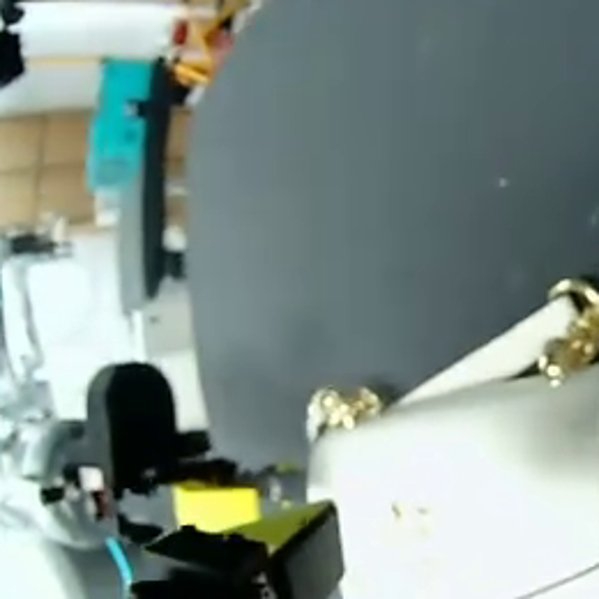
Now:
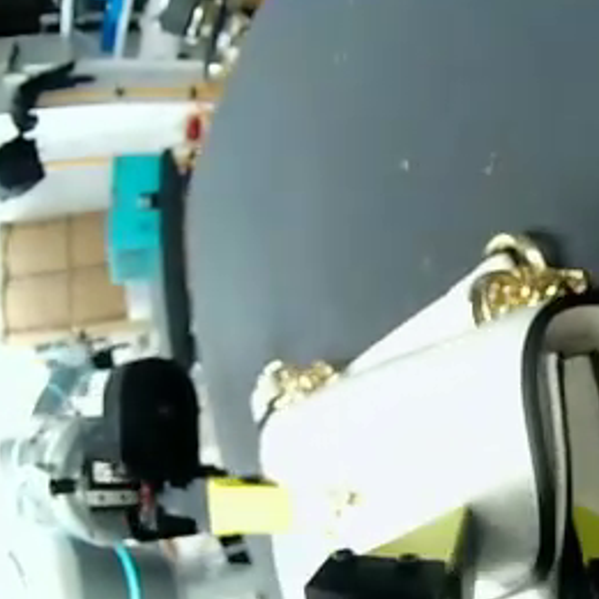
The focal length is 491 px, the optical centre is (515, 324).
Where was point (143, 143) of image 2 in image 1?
[130, 43]
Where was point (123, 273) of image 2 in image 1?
[98, 181]
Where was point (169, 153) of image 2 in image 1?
[161, 61]
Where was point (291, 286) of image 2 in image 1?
[332, 251]
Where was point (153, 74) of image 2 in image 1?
out of view
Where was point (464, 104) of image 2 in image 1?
[575, 154]
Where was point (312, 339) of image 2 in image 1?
[354, 308]
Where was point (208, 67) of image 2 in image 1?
out of view
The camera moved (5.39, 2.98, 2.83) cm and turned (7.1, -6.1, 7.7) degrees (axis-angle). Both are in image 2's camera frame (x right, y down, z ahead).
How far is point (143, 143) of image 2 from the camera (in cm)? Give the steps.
In image 1: (130, 43)
Lens distortion: too large to triangulate
Depth ≈ 256.8 cm
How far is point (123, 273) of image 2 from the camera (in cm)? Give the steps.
In image 1: (98, 181)
Lens distortion: too large to triangulate
Depth ≈ 116.7 cm
